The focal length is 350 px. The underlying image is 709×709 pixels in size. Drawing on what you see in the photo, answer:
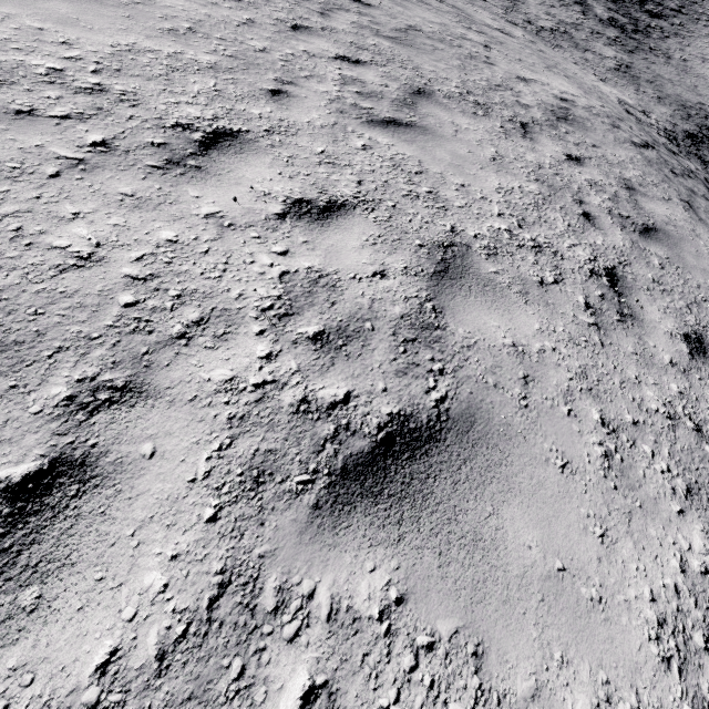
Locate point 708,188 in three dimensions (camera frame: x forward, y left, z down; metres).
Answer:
(11.09, -11.08, -5.18)

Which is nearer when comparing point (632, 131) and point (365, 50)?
point (365, 50)

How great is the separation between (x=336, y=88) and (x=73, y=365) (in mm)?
4568

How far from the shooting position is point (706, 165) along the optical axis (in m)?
21.2

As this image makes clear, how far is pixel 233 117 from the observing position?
3189 millimetres

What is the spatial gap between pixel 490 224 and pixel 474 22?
15704mm

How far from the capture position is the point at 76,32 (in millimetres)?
3232

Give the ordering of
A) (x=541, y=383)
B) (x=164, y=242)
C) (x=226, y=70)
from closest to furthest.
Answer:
(x=164, y=242), (x=541, y=383), (x=226, y=70)

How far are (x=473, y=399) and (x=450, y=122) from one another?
470 cm

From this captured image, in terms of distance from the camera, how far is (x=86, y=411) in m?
1.41

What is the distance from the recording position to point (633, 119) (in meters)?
16.7

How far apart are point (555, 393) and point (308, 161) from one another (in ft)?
9.10

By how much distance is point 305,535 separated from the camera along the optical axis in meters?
1.39

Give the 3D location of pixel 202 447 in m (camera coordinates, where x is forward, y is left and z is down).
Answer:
(1.46, 0.63, 0.38)

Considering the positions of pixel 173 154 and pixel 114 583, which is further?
pixel 173 154

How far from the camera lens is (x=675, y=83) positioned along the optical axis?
3041 cm

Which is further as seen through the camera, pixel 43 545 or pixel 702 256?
pixel 702 256

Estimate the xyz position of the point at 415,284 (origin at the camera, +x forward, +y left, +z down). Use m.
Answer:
(2.60, -0.45, -0.52)

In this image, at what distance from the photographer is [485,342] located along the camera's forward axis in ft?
8.11

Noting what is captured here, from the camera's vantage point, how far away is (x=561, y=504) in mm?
1915

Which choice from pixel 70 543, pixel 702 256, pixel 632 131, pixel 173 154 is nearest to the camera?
pixel 70 543

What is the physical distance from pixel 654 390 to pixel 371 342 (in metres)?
2.52

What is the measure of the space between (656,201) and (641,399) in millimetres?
5741
